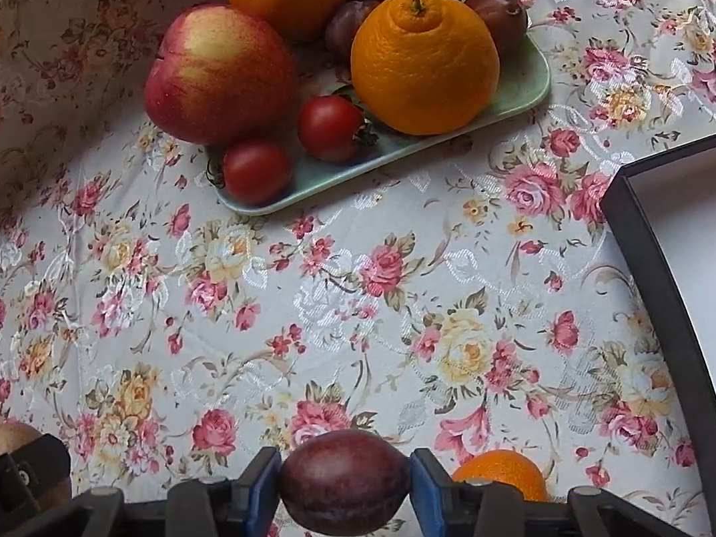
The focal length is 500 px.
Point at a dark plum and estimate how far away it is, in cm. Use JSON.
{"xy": [343, 483], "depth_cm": 11.6}
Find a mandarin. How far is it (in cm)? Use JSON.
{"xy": [422, 56], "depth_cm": 17.8}
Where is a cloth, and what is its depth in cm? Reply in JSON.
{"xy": [10, 249], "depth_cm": 29.8}
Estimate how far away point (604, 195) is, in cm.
19.7
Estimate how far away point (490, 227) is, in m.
0.222
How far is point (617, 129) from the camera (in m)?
0.211
